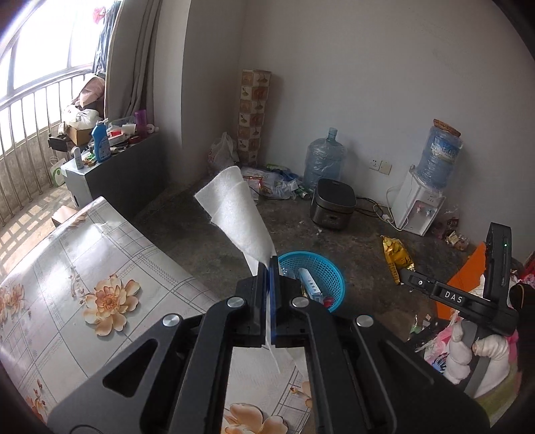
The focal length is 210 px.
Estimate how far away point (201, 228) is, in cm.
104.5
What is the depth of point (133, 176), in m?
0.948
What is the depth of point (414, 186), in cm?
111.7
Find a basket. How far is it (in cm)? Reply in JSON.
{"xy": [324, 271], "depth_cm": 69.3}
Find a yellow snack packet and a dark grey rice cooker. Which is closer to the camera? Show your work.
Yellow snack packet: pixel (396, 256), depth ≈ 22.0 cm
Dark grey rice cooker: pixel (333, 205), depth ≈ 103.4 cm
Comparison: 22.0 < 103.4
Closer: yellow snack packet
